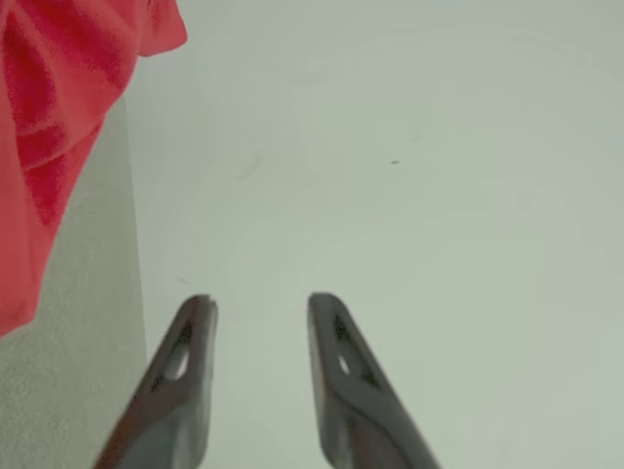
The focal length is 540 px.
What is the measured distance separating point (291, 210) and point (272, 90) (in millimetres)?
139

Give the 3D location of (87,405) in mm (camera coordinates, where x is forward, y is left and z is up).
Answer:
(276, 118, -91)

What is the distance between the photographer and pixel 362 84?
1.794ft

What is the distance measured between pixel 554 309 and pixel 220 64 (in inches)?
18.33

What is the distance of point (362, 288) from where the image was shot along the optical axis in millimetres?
667

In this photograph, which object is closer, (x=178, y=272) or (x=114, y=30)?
(x=114, y=30)

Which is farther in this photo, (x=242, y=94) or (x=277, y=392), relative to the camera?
(x=277, y=392)

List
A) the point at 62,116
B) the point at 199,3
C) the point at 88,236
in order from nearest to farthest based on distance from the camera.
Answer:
the point at 62,116 < the point at 88,236 < the point at 199,3

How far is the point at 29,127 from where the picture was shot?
131mm

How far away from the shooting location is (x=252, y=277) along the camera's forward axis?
2.174ft

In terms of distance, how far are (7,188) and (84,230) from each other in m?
0.15

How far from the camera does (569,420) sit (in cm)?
69.0

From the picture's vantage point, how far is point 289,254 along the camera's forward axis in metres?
0.65

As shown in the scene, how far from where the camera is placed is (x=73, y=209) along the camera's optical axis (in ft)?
0.77

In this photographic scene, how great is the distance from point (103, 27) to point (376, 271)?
0.55 m

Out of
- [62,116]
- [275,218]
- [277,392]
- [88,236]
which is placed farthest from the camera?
[277,392]

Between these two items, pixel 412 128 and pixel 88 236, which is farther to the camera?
pixel 412 128

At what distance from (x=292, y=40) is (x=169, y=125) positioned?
0.499ft

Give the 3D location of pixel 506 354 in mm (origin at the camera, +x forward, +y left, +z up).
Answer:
(674, -226, -141)

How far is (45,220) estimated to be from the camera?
163 millimetres

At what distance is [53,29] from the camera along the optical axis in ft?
0.41

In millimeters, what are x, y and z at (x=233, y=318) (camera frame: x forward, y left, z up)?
(689, 101, -106)

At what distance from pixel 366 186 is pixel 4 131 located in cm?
50.9
